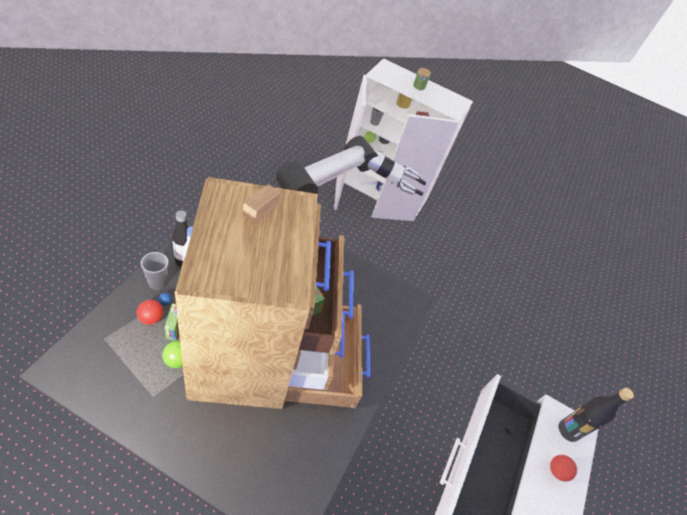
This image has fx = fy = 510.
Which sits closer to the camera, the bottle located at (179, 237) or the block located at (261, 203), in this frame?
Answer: the block
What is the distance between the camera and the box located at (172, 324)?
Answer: 147cm
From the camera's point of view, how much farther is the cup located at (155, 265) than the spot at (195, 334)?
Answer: 47cm
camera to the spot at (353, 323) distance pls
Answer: 159cm
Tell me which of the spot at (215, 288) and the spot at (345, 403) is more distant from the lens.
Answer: the spot at (345, 403)
